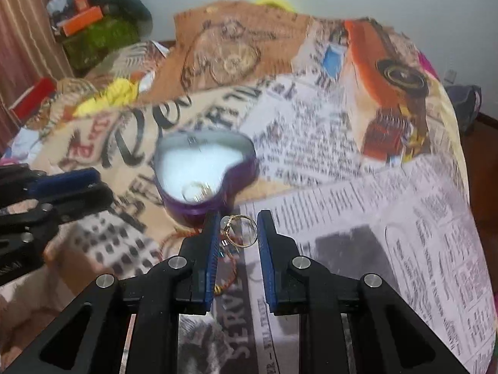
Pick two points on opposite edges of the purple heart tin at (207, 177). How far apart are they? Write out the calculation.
True size ≈ 9.6 cm
Edges: (156, 181), (257, 174)
Size in pixels = sqrt((257 - 156)^2 + (181 - 174)^2) = 101 px
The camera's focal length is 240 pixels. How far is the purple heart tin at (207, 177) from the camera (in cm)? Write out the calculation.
Distance = focal length * true size / size in pixels = 240 * 9.6 / 101 = 22.8 cm
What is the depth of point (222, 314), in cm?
13.8
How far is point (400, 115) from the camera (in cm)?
38.7
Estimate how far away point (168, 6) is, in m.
1.348
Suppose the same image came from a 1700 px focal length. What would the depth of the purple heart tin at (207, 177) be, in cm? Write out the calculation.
Distance = focal length * true size / size in pixels = 1700 * 9.6 / 101 = 161.6 cm
